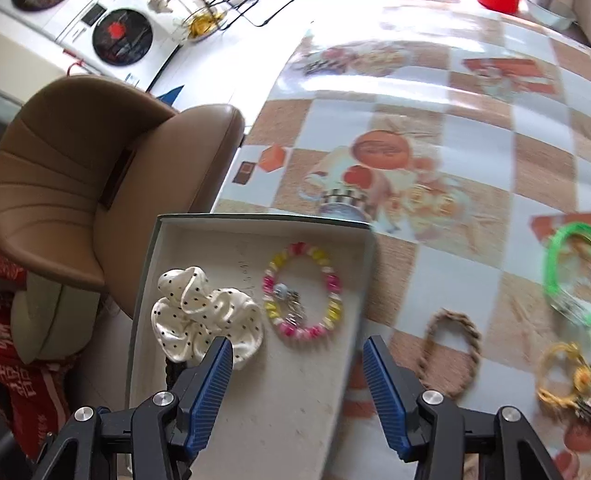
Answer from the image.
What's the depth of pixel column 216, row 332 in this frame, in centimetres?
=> around 20.3cm
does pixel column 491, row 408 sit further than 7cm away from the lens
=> yes
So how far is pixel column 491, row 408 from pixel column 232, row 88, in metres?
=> around 1.476m
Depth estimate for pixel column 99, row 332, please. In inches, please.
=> around 44.6in
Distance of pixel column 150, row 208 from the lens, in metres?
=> around 0.516m
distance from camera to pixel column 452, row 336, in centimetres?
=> around 16.2cm
